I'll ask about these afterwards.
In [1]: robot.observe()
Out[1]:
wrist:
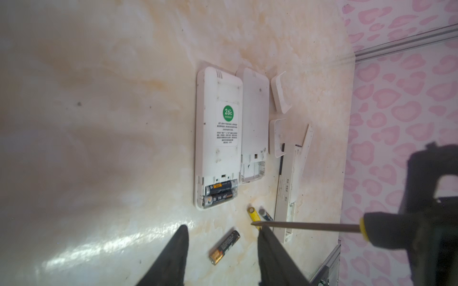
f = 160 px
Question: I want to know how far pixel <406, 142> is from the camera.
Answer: 57.2 centimetres

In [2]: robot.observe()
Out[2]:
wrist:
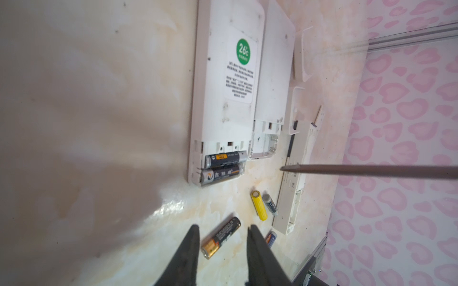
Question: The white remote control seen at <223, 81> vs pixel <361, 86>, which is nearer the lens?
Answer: the white remote control seen at <223, 81>

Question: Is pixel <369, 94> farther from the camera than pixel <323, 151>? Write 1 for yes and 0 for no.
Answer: 1

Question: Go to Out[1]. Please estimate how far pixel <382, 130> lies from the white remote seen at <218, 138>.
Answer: 77.7 centimetres

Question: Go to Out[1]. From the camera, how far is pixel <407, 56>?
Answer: 58.8 centimetres

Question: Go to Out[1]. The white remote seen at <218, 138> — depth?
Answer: 15.5 centimetres

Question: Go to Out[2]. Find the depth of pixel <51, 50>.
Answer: 6.0 centimetres

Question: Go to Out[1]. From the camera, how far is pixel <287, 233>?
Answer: 26.3 centimetres

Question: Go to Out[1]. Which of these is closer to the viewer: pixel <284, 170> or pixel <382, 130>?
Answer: pixel <284, 170>

